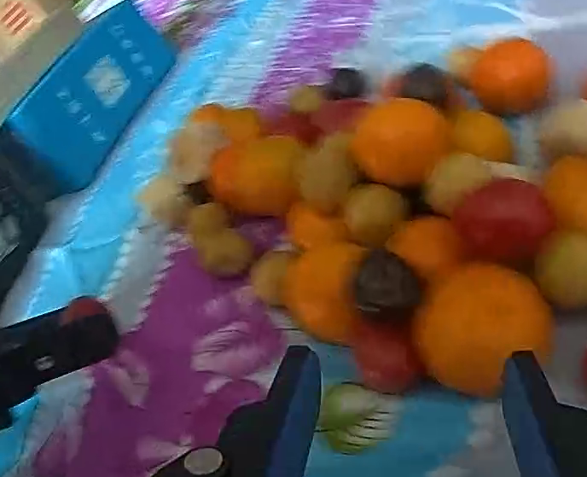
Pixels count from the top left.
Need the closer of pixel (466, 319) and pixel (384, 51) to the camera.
pixel (466, 319)

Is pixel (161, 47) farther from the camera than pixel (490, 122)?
yep

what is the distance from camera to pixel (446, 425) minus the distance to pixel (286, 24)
about -0.261 metres

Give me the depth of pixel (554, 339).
about 0.155 metres

